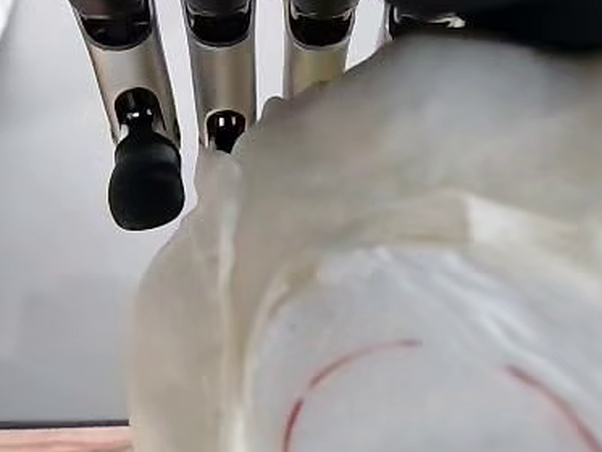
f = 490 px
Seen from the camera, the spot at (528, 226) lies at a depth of 62 millimetres.
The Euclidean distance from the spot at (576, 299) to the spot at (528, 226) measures 10 millimetres.
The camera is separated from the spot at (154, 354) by 87 millimetres.
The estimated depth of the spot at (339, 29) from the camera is 128 millimetres.
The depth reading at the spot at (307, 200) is 71 millimetres.
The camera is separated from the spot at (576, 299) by 58 millimetres.
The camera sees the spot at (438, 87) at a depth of 70 millimetres.
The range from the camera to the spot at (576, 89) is 68 millimetres.
